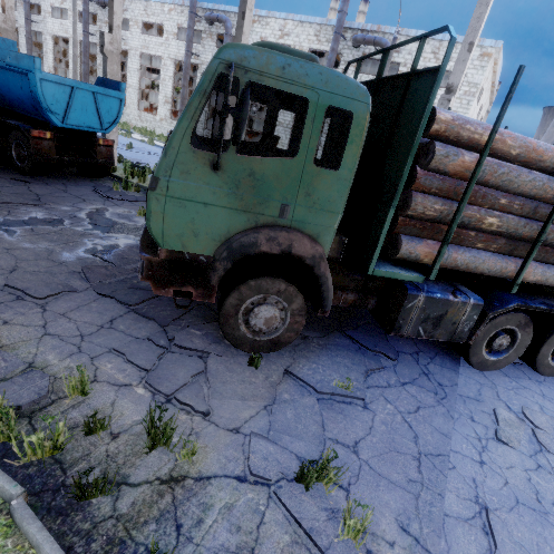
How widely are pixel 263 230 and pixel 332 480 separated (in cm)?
284

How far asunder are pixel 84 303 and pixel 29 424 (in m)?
2.45

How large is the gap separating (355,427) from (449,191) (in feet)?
10.7

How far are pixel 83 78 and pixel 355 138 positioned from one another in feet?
149

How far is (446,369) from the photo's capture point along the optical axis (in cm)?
610

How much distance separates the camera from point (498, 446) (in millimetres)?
4485

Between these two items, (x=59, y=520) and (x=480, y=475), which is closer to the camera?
(x=59, y=520)

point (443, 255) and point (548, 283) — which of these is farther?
point (548, 283)

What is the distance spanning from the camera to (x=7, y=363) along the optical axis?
13.0ft

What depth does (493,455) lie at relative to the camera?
430cm

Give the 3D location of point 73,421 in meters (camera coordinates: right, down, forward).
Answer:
(-2.00, 1.44, 3.46)

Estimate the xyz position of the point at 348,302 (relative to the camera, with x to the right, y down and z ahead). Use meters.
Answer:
(1.13, 0.42, 5.59)

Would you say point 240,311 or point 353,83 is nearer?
point 353,83

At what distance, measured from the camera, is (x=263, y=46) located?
15.6 ft

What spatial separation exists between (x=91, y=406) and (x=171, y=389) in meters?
0.82

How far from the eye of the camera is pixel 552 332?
631cm

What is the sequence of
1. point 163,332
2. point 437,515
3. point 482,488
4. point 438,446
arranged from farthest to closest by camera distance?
1. point 163,332
2. point 438,446
3. point 482,488
4. point 437,515

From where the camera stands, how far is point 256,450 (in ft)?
11.5

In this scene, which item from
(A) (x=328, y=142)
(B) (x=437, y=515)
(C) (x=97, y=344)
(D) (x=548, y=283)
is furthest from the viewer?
(A) (x=328, y=142)

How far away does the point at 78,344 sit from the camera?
4.57 metres

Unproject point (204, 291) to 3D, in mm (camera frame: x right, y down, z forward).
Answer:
(-933, 206, 4639)

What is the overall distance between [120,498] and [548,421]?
600 centimetres

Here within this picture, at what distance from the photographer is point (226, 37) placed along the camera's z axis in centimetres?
3095
